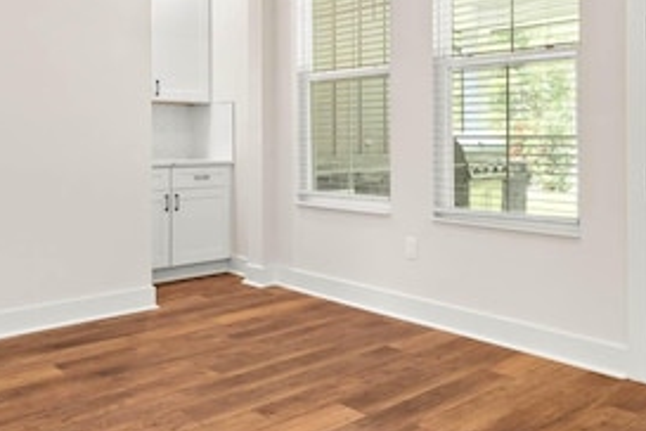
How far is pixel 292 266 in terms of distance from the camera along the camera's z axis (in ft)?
16.6

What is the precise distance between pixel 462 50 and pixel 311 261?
1868mm

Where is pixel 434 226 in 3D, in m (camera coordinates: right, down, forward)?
(0.65, 0.05, 4.03)

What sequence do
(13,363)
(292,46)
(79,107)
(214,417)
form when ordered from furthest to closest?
(292,46)
(79,107)
(13,363)
(214,417)

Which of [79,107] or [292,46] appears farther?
[292,46]

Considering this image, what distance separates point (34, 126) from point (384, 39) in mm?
2161

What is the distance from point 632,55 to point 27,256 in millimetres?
3342

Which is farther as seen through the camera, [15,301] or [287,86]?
[287,86]

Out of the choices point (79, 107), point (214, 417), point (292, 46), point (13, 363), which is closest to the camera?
point (214, 417)

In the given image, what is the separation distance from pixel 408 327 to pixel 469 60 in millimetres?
1554

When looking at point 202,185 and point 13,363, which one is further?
point 202,185

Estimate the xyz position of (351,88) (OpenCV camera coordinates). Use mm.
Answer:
(190, -861, 4578)

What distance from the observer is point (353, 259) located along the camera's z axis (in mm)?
4571

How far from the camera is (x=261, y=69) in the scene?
4.98 meters

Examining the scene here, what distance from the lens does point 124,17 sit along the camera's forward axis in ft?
13.8

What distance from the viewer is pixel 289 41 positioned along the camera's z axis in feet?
16.1

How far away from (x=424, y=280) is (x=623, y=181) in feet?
4.46

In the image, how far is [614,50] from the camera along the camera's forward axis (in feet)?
10.1

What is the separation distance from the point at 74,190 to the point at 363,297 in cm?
190

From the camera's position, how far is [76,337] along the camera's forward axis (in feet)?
12.8

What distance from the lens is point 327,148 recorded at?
4.82 m

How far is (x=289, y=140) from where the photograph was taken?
499 cm

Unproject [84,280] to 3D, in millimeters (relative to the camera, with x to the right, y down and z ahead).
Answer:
(-1441, 378, 4220)
